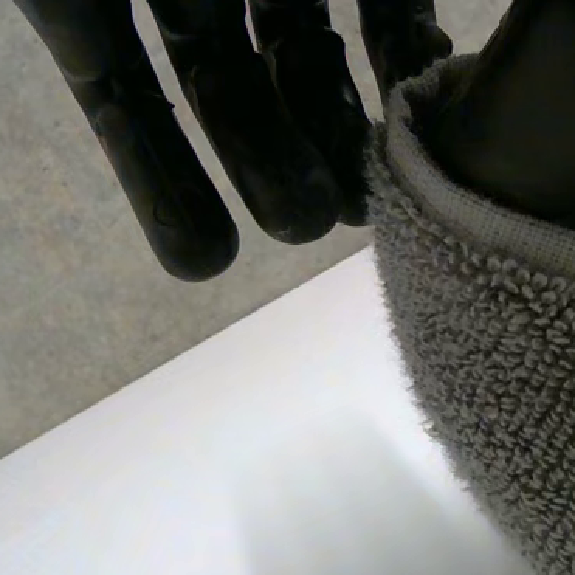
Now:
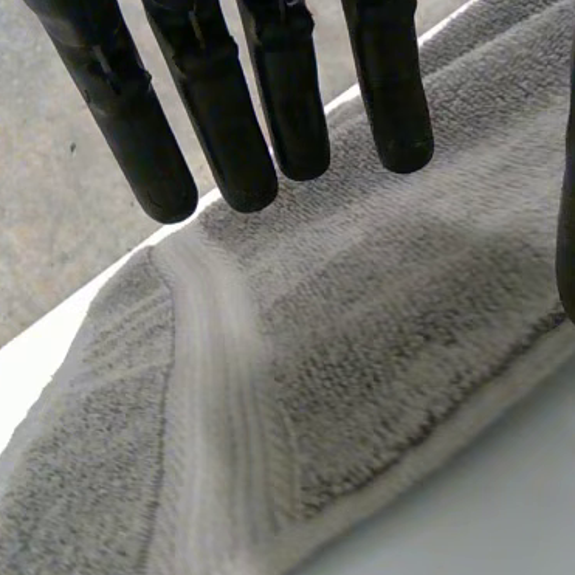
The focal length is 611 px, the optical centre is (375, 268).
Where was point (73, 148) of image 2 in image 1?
hidden
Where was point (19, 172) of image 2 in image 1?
[131, 265]
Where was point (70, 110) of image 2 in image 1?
hidden
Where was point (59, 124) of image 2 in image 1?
hidden
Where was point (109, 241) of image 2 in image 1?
[193, 327]
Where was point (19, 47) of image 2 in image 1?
hidden
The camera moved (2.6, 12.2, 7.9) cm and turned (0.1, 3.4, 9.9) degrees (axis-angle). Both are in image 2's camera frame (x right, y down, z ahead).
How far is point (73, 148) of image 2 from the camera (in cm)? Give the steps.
Same point in image 1: hidden, so can't triangulate
Depth ≈ 52.2 cm
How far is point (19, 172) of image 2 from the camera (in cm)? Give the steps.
Same point in image 1: (131, 265)
Lens distortion: small
Without the rotation = (131, 265) rotated by (-0.1, -3.4, -9.9) degrees = (91, 312)
Shift in y = 312 - 172 = 140 px
Pixels from centre = 312 - 268 = 44 px
Depth = (focal length · move down - pixels from centre · move ahead) / shift = (611 · 12.2 - 44 · 7.9) / 140 = (7454.2 - 347.6) / 140 = 7106.6 / 140 = 50.8 cm
